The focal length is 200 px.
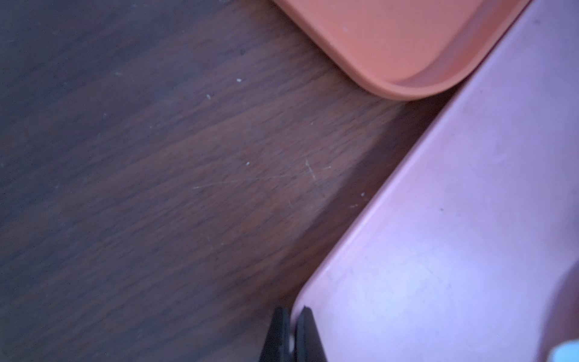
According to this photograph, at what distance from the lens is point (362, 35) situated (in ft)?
0.294

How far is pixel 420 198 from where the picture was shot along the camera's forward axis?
9.7 cm

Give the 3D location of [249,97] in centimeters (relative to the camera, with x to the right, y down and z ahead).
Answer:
(-1.7, -3.5, 8.9)

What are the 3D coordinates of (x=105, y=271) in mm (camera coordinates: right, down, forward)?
(-81, 36, 89)

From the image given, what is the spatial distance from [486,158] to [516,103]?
0.091 ft

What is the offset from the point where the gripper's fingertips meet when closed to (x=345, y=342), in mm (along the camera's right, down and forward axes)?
(27, 20, 2)

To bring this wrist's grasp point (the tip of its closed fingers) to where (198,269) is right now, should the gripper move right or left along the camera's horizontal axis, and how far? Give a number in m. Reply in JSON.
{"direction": "left", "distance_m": 0.041}

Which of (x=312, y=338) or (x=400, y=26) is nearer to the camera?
(x=312, y=338)

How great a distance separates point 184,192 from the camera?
8.9cm

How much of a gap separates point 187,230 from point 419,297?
11.5cm

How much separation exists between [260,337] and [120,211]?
3.25 inches

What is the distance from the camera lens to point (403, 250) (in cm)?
9.8

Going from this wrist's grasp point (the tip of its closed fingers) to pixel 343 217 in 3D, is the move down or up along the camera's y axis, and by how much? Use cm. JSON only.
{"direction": "up", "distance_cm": 3.6}

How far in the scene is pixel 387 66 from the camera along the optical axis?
0.303ft

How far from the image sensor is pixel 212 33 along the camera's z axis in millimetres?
86

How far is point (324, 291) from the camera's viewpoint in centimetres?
9.3

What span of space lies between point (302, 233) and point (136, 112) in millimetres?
87

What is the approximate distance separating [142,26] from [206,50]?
27 mm

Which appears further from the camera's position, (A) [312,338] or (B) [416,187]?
(B) [416,187]

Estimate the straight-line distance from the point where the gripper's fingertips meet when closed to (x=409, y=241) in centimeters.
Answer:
6.3

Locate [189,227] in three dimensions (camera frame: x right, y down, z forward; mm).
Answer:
(-44, 18, 90)

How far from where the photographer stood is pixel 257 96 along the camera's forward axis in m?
0.089

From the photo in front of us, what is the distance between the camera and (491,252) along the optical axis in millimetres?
102

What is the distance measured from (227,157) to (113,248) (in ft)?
0.204

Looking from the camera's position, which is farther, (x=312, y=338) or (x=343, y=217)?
(x=343, y=217)
